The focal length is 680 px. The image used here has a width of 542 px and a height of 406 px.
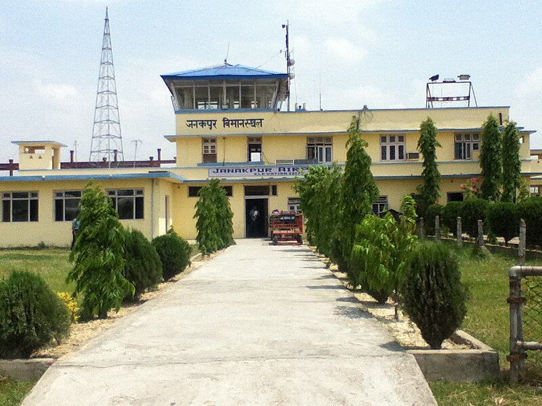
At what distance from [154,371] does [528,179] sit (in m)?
32.7

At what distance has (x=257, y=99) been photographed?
3706 centimetres

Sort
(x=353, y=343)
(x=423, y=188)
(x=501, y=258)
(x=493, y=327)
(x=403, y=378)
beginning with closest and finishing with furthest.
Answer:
(x=403, y=378) < (x=353, y=343) < (x=493, y=327) < (x=501, y=258) < (x=423, y=188)

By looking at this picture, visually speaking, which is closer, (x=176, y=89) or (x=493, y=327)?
(x=493, y=327)

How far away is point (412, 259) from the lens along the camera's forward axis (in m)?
6.87

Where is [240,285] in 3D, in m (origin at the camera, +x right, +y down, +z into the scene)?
(-0.59, 1.59, 13.03)

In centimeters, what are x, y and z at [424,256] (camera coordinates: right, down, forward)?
(153, 53, 677)

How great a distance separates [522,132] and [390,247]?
29.4 metres

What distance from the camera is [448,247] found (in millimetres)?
7051

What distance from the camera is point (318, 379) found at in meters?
5.71

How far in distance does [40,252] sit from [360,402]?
2161 centimetres

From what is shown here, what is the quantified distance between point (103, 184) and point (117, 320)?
64.4 ft

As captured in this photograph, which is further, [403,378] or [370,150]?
[370,150]

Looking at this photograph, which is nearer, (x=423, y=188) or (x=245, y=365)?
(x=245, y=365)

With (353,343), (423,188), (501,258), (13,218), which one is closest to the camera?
(353,343)

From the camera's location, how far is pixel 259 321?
28.1 ft

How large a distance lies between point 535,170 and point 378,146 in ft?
32.8

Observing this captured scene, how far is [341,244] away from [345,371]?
330 inches

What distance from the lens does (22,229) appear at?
28234 millimetres

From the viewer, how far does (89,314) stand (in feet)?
31.0

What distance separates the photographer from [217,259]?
20625 millimetres

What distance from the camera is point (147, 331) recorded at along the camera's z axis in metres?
7.98

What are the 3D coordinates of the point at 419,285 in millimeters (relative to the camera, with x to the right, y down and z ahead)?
(1452, 810, 6629)
